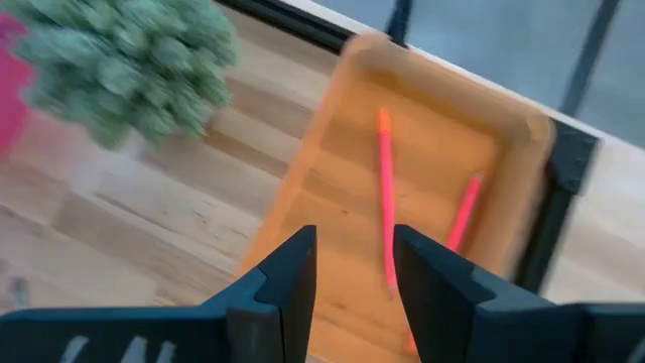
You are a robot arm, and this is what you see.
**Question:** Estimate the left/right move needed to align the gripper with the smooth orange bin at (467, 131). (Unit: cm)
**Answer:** About 13.1 centimetres to the right, I think.

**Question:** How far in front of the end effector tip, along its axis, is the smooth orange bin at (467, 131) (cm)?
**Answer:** Around 23.6 centimetres to go.

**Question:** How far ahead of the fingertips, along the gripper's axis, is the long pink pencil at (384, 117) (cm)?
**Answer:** Still 23.4 centimetres.

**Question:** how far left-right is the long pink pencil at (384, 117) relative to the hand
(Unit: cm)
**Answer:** Around 4.5 centimetres to the right.

